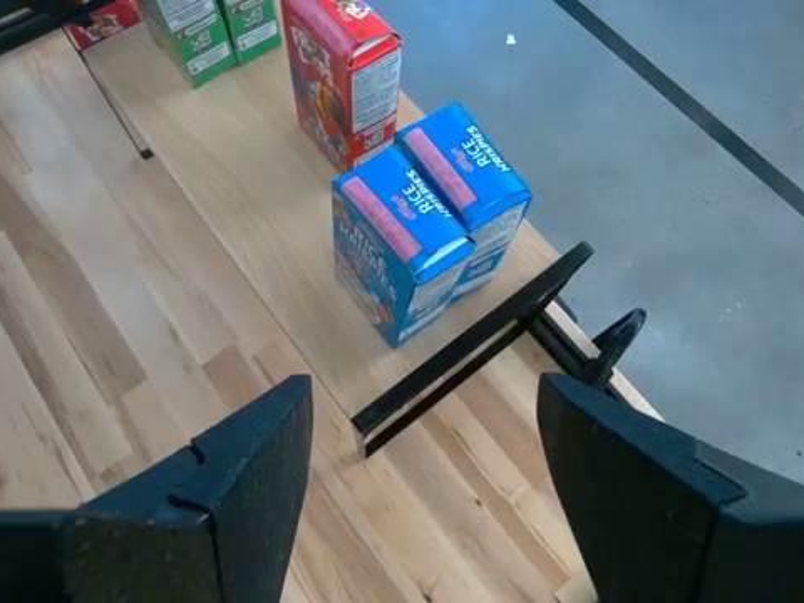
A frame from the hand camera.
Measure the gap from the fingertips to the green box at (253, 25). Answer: 41.7 cm.
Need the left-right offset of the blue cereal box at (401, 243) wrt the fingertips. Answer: 0.1 cm left.
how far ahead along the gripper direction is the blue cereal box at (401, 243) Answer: 16.2 cm.
